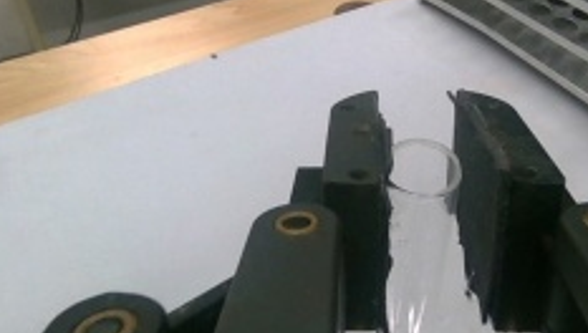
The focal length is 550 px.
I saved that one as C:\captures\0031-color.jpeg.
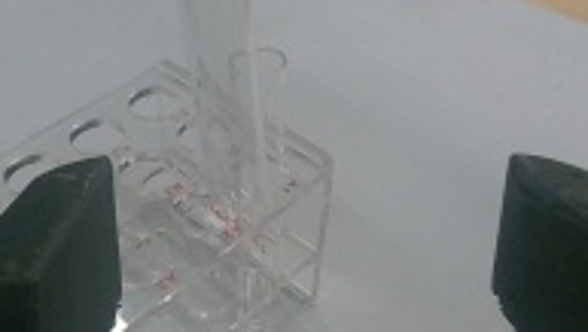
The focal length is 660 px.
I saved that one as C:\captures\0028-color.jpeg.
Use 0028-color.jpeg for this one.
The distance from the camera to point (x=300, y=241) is 240 mm.
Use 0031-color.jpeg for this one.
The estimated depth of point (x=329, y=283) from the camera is 63 mm.
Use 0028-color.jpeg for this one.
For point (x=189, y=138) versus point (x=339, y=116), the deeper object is point (x=339, y=116).
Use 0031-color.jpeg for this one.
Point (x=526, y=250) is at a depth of 79 mm.
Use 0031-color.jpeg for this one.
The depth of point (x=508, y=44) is 386 mm.
